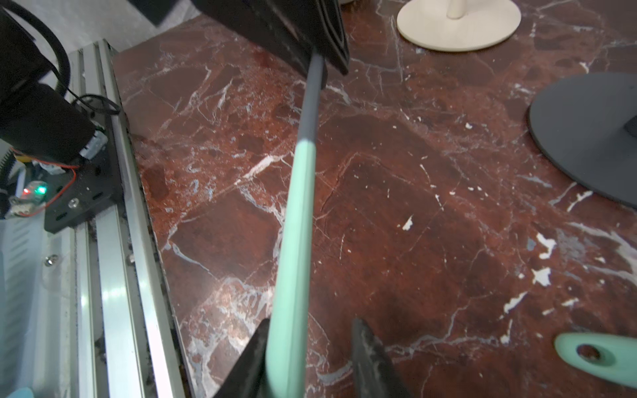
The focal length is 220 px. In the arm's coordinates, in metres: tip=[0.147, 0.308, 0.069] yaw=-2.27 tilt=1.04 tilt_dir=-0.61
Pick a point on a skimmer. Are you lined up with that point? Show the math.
Skimmer: at (293, 224)
Where the gripper would land if lowered vertically: (326, 337)
Gap right in the picture ≈ -0.001 m
Gap up in the picture ≈ 0.028 m
Picture right, in the arm's axes = (cos(yaw), sin(yaw)) = (cos(-2.27), sin(-2.27)) = (-0.644, -0.765)
Picture up, in the arm's axes = (-sin(yaw), cos(yaw)) = (0.765, -0.644)
Move = gap right * picture right + gap up * picture up = -0.001 * (-0.644, -0.765) + 0.028 * (0.765, -0.644) = (0.022, -0.017) m
New position = tip + move = (0.147, 0.308) + (0.022, -0.017) = (0.169, 0.291) m
Length of the move = sqrt(0.022^2 + (-0.017)^2) = 0.028 m
Lined up (within 0.02 m)? 0.028 >= 0.02, so no
